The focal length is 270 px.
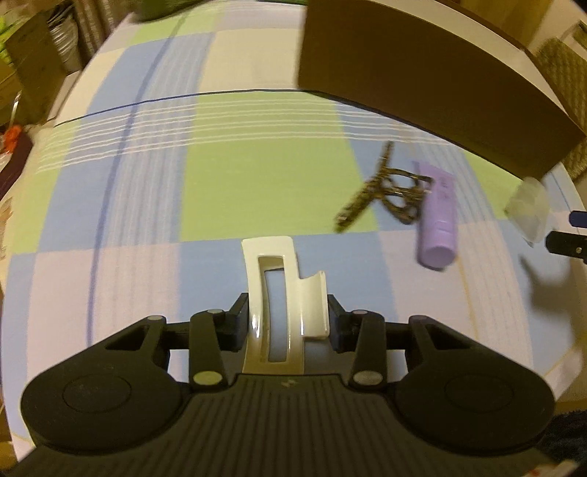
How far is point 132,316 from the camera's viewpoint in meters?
0.168

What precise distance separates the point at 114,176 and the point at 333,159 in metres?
0.204

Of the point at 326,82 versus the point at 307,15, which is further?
the point at 326,82

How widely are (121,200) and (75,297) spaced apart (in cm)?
9.1

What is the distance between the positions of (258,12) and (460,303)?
1.761 feet

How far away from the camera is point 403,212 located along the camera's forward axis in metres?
0.212

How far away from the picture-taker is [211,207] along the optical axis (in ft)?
0.685

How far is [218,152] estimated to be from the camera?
0.232 meters

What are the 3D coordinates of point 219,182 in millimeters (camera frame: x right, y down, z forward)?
(-56, -43, 219)

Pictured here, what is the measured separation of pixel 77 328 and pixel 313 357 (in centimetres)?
17.9

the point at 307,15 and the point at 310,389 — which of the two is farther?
the point at 307,15

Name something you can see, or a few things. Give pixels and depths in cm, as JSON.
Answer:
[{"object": "checked tablecloth", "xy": [257, 184], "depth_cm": 22.1}]

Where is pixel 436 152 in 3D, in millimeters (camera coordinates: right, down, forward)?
(162, -89, 259)

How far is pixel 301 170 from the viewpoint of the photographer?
23.0 centimetres

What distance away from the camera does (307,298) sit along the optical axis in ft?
0.493

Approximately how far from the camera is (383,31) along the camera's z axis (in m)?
0.184

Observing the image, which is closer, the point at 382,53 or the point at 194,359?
the point at 194,359

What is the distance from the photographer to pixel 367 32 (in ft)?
0.627
